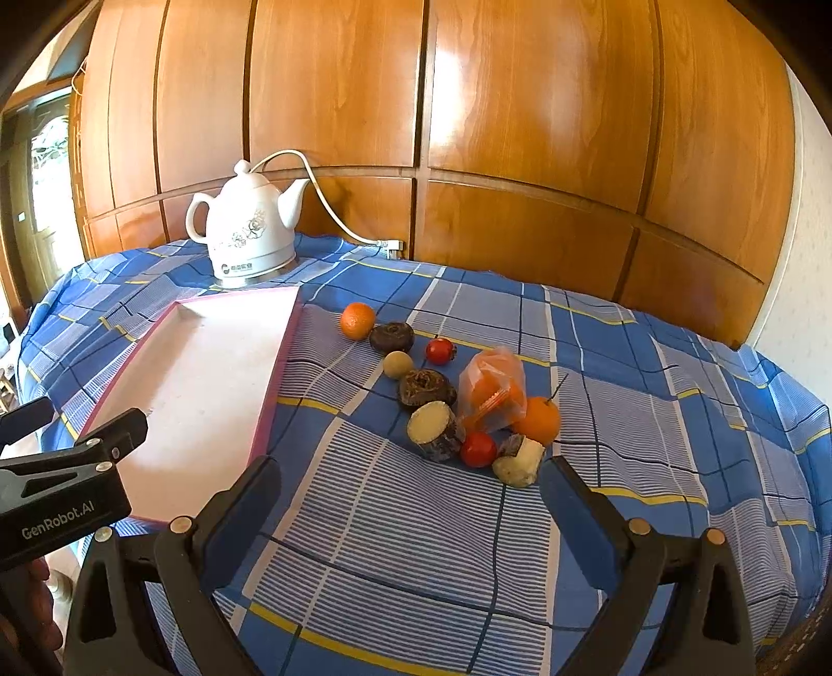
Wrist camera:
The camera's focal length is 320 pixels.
Question: Between the blue checked cloth seen at (385,562) and the bigger orange seen at (356,317), which is at greater depth?
Answer: The bigger orange.

Question: How wide is the bigger orange seen at (356,317) from the gripper's point of view?
Answer: ~4 centimeters.

Question: How far away does the tray seen at (203,374) sit from the point where this was shot?
Answer: ~28 centimeters.

